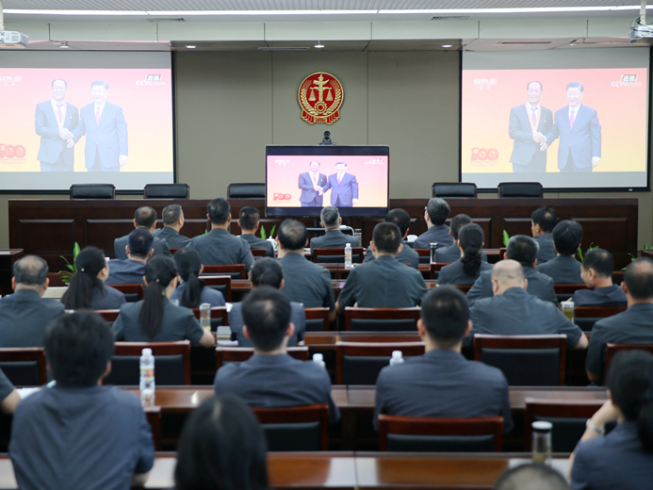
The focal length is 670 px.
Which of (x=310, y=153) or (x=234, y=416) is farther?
(x=310, y=153)

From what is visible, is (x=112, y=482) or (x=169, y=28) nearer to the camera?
(x=112, y=482)

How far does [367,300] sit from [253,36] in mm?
5973

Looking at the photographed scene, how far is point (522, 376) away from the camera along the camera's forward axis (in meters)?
3.03

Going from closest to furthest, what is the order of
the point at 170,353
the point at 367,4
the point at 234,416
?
1. the point at 234,416
2. the point at 170,353
3. the point at 367,4

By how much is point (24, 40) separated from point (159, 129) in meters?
2.50

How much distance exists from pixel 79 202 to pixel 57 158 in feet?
6.00

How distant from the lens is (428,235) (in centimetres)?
642

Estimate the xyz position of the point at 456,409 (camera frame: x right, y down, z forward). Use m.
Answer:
(0.43, 0.54, 2.21)

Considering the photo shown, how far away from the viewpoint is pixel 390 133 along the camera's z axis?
1017cm

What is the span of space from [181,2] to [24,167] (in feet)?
12.3

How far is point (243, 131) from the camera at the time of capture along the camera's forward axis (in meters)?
10.1

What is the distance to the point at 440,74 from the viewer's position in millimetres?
10069

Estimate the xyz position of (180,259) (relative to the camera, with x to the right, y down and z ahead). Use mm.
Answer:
(-829, 83, 3766)

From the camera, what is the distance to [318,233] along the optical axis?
27.8ft

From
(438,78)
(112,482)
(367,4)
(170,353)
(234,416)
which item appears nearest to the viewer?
(234,416)

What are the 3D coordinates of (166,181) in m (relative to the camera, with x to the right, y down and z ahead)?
(-2.41, -0.96, 9.99)

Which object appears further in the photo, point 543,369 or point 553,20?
point 553,20

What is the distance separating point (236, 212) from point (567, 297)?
485 centimetres

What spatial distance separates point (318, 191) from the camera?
8710 mm

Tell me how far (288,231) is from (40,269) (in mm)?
1571

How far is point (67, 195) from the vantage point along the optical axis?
9837 mm

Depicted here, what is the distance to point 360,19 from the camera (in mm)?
8899
